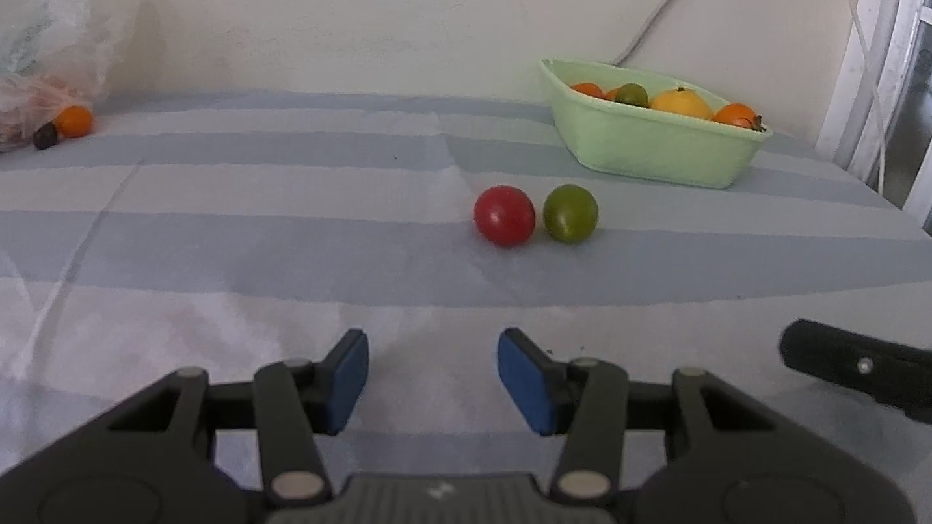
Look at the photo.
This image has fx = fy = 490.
To make the small orange fruit @ (73,121) bump the red fruit @ (504,215) by a sideways shove, should the shove go rightward or leftward, as the camera sees it?
=> rightward
If this photo were rotated 90 degrees counterclockwise, would the green fruit @ (570,214) be below or above the small orange fruit @ (73,121)?
=> above
A curtain is lowered over the photo from its top edge. Which of the small orange fruit @ (73,121) or the green fruit @ (570,214) gets covered first?
=> the small orange fruit
